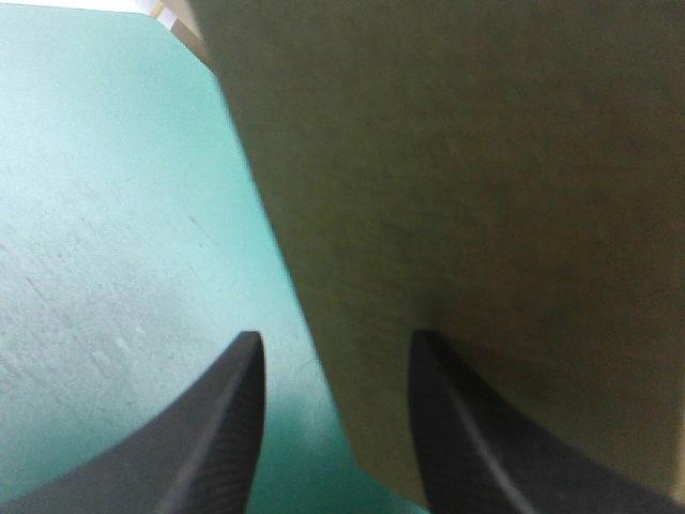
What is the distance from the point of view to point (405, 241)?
11.3 cm

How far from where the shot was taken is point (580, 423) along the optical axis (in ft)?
0.357

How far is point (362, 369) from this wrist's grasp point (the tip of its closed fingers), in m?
0.037

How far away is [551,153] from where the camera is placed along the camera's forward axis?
0.270 ft

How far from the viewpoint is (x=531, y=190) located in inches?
3.45

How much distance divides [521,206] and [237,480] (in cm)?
6.7

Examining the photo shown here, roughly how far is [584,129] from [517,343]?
1.91 inches

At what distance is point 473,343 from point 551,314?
22 mm

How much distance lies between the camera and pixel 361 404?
6.64 inches

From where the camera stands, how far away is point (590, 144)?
0.078 m

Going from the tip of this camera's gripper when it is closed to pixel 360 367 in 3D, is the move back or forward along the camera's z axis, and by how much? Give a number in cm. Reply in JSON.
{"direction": "forward", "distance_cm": 3.6}

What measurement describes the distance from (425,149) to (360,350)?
0.239 ft

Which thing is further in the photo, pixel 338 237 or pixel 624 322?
pixel 338 237

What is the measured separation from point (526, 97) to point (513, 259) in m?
0.031

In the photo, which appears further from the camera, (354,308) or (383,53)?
(354,308)

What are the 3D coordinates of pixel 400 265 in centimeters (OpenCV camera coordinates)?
(1.4, 0.8, 11.8)

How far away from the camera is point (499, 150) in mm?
88

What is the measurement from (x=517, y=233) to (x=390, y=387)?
7.4cm

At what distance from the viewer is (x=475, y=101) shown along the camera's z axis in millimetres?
86

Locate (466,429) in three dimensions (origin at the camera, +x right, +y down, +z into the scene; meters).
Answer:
(0.019, 0.029, 0.078)

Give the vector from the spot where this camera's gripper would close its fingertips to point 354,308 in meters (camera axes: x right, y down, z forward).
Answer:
(0.003, -0.011, 0.020)

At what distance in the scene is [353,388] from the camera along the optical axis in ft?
0.541

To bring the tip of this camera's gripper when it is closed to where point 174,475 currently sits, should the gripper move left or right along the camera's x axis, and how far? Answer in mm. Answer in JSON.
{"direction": "left", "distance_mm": 21}

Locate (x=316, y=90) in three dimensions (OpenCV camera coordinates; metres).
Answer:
(-0.004, -0.028, 0.106)

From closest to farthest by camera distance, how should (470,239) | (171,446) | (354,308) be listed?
(171,446) → (470,239) → (354,308)

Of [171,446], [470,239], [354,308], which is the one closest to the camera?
[171,446]

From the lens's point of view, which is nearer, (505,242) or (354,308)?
(505,242)
